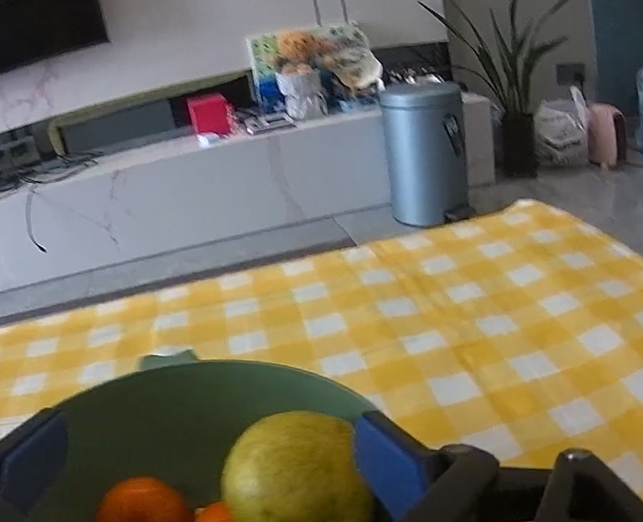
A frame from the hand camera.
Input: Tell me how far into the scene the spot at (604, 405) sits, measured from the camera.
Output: Roughly 30.7 cm
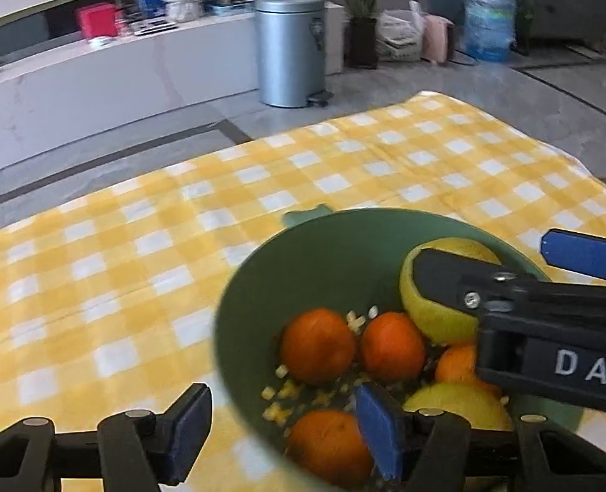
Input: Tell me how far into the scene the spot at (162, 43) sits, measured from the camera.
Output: Roughly 149.0 cm
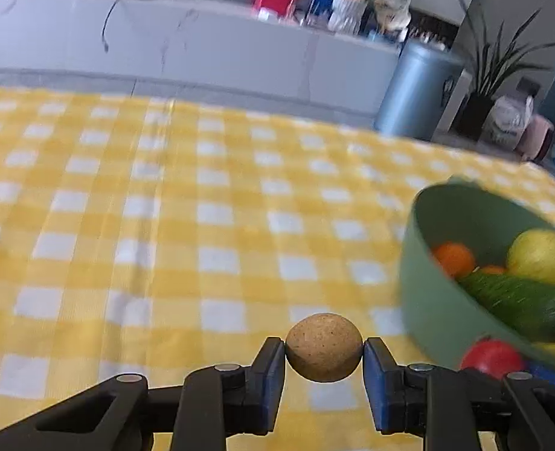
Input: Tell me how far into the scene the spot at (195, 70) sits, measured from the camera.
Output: Roughly 165.7 cm
